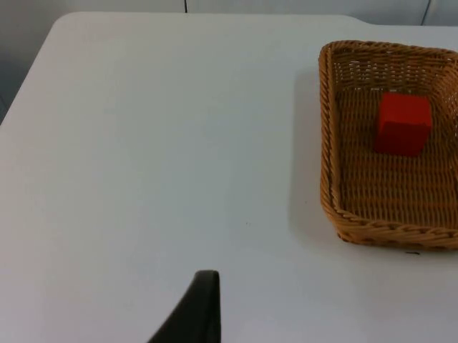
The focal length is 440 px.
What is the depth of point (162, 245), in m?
0.453
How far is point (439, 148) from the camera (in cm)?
52.4
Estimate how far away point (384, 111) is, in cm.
48.7
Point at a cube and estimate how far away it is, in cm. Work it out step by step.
Position in the image: (403, 123)
Edges: (400, 155), (408, 94)
Span in pixels = √((408 - 400)² + (155 - 94)²) = 62 px
True span ≈ 6.8 cm
Depth = focal length · true span / span in pixels = 440 · 6.8 / 62 = 48.3 cm
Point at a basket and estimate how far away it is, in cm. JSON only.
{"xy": [333, 143], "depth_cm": 45.8}
